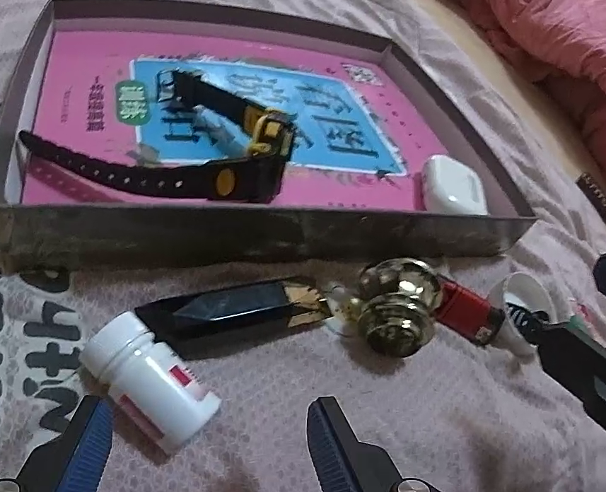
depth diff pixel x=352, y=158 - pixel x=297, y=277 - 2.8 inches
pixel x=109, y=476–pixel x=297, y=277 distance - 4.7 inches
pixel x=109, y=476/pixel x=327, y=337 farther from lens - pixel x=327, y=337
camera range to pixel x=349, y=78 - 13.8 inches
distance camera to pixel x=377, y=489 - 3.1 inches
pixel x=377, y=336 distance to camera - 7.7 inches
